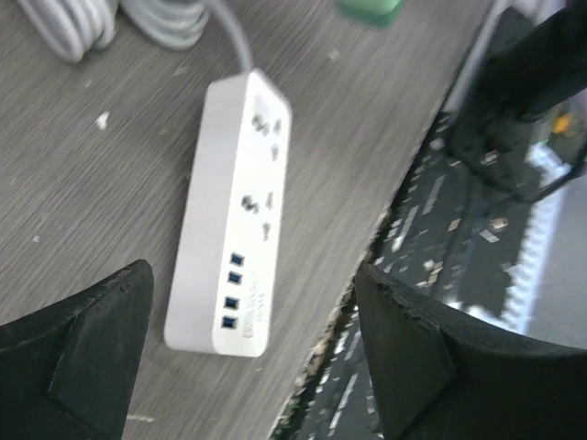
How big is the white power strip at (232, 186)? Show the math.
True size ≈ 15.0 cm
Opposite edges: (214, 353), (245, 74)
Size in the image = √((245 − 214)² + (353 − 74)²) = 281 px
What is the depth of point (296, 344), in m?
0.245
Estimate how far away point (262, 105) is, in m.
0.229
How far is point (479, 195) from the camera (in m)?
0.313
